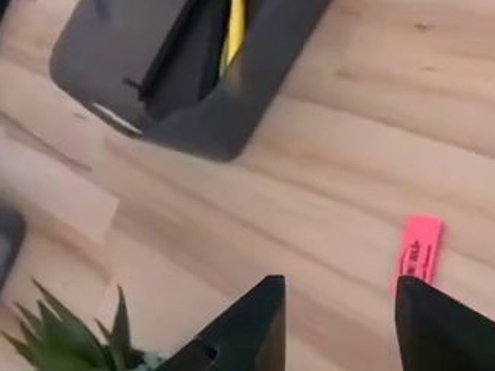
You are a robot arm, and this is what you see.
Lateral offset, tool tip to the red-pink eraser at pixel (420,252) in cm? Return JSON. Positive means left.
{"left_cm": -5.8}

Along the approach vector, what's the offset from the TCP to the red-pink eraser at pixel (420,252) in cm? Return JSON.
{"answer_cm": 15.7}

